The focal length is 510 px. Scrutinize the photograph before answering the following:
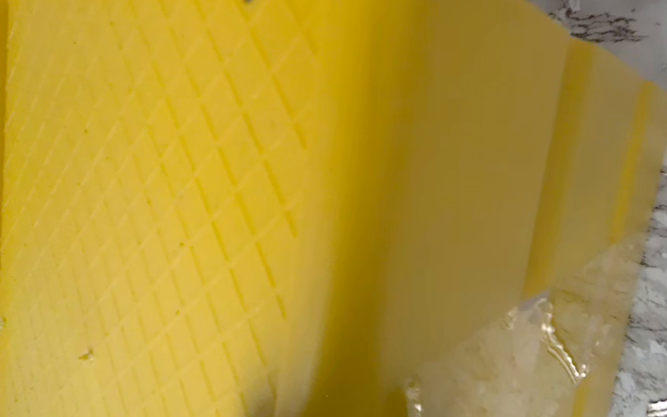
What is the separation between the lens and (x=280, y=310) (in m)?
0.089

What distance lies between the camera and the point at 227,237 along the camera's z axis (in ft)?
0.326

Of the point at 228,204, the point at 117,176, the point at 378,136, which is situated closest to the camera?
the point at 378,136

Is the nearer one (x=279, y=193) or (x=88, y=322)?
(x=279, y=193)

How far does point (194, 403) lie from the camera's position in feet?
0.364

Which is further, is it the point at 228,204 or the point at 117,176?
the point at 117,176

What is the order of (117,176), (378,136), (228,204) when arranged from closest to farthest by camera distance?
(378,136), (228,204), (117,176)

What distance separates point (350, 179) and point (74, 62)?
107mm

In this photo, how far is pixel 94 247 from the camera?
14.1 centimetres

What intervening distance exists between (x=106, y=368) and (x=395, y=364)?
3.60 inches

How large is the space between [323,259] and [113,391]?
0.090m

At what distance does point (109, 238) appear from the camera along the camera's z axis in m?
0.134

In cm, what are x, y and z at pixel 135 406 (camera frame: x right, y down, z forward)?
(-4.9, 4.6, 12.9)

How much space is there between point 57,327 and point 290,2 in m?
0.129

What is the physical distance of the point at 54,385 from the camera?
0.165 m

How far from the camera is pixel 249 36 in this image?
9.0cm

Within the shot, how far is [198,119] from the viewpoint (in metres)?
0.103

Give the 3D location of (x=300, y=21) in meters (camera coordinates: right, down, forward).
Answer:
(-0.005, -0.028, 0.081)

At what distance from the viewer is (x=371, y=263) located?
0.078 metres

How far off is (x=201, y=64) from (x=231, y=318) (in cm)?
4.7

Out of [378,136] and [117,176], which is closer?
[378,136]

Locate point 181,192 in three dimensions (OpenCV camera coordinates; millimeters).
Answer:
(-32, -3, 110)

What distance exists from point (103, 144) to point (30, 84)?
0.182 feet
